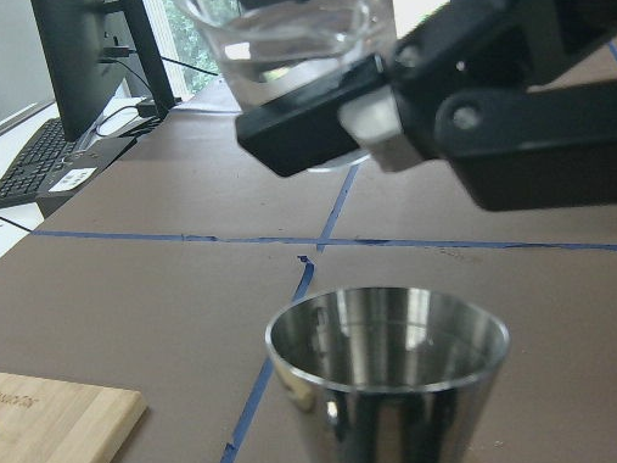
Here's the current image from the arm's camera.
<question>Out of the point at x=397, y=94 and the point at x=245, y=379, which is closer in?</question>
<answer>Going with the point at x=397, y=94.</answer>
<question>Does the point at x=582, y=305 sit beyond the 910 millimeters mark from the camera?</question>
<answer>No.</answer>
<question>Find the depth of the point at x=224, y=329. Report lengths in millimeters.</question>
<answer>I'd estimate 535 millimeters.</answer>
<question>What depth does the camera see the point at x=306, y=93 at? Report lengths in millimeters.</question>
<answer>130 millimeters.</answer>
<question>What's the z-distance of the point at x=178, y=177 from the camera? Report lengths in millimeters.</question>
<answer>The camera is 836 millimeters from the point at x=178, y=177.</answer>
